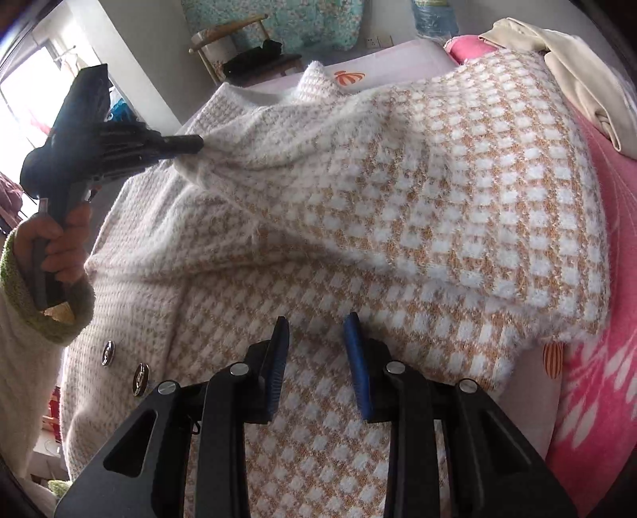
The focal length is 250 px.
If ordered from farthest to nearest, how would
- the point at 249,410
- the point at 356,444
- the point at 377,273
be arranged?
the point at 377,273 → the point at 356,444 → the point at 249,410

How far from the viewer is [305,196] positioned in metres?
0.136

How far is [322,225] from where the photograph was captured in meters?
0.126

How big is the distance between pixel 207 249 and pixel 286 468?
5.53 inches

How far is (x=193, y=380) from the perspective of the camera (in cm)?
12.1

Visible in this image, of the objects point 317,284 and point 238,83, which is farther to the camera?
point 238,83

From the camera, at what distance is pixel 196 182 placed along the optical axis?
19.1 cm

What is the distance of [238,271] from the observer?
148 millimetres

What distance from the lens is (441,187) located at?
10.7 centimetres

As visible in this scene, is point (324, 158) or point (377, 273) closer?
point (377, 273)

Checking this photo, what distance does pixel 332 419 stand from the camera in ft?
0.296

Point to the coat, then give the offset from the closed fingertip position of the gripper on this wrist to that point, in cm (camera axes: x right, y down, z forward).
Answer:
(358, 223), offset (2.0, -5.6, -1.2)

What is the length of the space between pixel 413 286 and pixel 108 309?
266mm

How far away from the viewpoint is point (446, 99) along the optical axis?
0.418ft

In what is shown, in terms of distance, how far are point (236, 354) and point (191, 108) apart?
1694 mm

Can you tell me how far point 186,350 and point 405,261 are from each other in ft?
0.446

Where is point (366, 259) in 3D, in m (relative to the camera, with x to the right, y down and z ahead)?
(0.024, -0.002, 0.112)

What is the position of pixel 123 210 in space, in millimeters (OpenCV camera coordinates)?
(-285, -80, 275)
